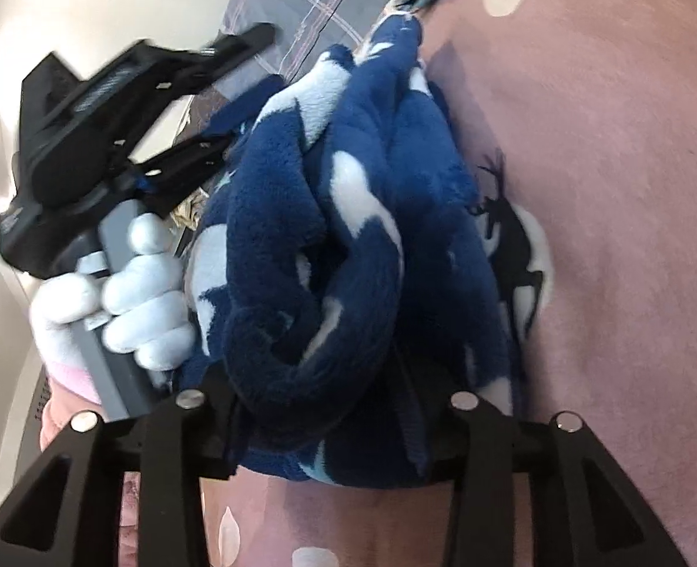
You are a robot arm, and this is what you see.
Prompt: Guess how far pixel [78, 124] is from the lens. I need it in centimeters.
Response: 11.0 cm

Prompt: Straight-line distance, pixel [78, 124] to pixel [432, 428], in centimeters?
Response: 16.8 cm

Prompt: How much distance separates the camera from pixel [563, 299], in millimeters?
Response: 110 mm

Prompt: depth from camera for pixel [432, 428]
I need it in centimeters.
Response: 7.4 cm

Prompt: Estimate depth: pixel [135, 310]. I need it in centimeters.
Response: 14.8 cm

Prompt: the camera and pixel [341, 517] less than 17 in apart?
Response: Yes

